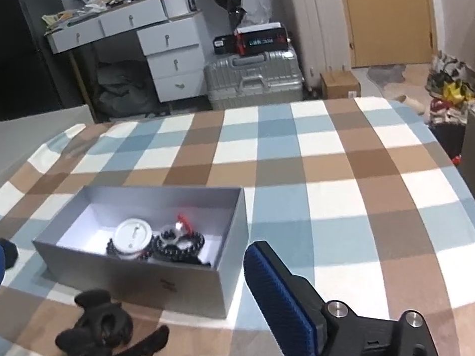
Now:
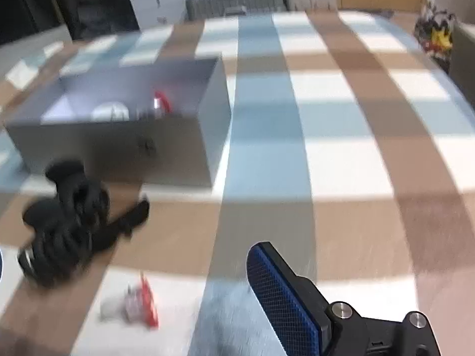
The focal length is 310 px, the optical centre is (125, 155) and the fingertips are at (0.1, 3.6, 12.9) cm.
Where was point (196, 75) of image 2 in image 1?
[219, 202]
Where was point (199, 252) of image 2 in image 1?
out of view
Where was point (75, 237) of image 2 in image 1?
out of view
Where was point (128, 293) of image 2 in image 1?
out of view
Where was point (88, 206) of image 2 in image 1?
[114, 334]
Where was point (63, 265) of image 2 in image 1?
out of view
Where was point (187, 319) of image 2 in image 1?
out of view
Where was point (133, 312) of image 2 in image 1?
out of view
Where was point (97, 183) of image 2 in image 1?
[122, 311]
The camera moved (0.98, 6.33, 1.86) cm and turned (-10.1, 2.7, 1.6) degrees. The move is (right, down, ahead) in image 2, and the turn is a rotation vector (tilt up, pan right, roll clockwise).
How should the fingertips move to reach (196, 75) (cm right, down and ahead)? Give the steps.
Same point in image 1: (219, 202)
Lens distortion: too large to triangulate
Depth by eye ≈ 26.5 cm
Right of the camera ≈ 6.3 cm
Down from the camera ≈ -7.2 cm
From the fingertips = (right, down, depth) - fingertips = (6.3, -7.2, 26.5) - (0.1, 3.6, 12.9) = (6.2, -10.8, 13.6) cm
Between the fingers? no
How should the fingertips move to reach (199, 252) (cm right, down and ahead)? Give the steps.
Same point in image 1: out of view, so can't triangulate
Depth by eye ≈ 18.0 cm
Right of the camera ≈ 4.5 cm
Down from the camera ≈ 5.9 cm
From the fingertips = (right, down, depth) - fingertips = (4.5, 5.9, 18.0) - (0.1, 3.6, 12.9) = (4.4, 2.3, 5.1) cm
Between the fingers? no
